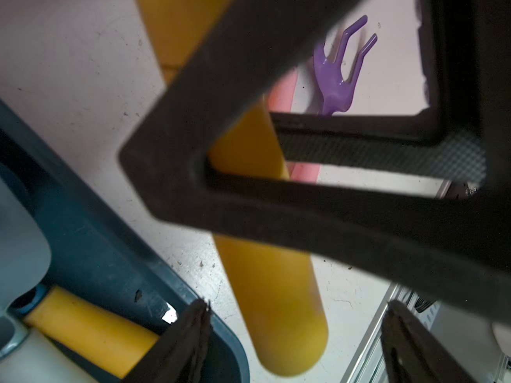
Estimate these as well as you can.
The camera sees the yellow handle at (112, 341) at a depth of 14.0 cm.
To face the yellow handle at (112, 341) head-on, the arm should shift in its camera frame down.
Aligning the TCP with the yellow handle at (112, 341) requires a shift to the left.
